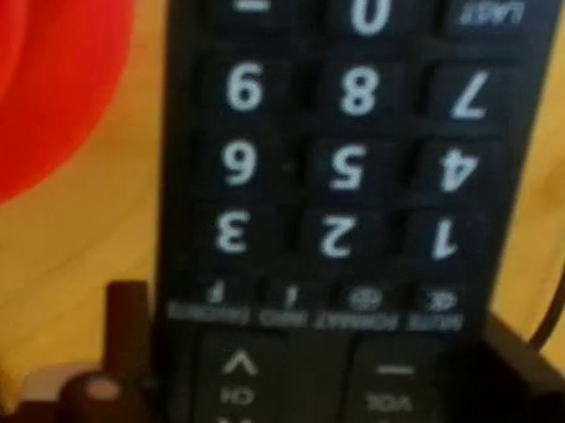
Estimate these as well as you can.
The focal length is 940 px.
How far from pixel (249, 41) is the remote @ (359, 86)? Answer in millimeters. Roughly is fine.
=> 16 mm
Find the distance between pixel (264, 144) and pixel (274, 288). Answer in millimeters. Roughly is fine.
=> 23 mm
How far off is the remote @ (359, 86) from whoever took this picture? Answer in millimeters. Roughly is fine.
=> 129 mm
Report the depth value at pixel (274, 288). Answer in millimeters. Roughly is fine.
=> 140 mm
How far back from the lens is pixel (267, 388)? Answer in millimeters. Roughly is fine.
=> 147 mm
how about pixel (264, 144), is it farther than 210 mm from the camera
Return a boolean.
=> false
